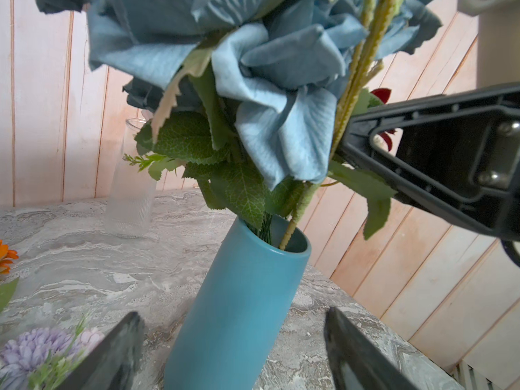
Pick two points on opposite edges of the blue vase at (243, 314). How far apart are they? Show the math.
Physical span ≈ 7.6 cm
Endpoints: (197, 294), (279, 330)
Apparent span = sqrt((279 - 197)^2 + (330 - 294)^2) = 90 px
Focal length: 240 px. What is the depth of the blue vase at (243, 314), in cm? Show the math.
Depth = focal length * physical span / apparent span = 240 * 7.6 / 90 = 20.3 cm
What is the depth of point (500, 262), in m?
0.455
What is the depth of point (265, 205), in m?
0.154
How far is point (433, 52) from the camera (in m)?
0.497
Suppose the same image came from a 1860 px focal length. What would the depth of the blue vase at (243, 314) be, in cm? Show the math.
Depth = focal length * physical span / apparent span = 1860 * 7.6 / 90 = 157.1 cm
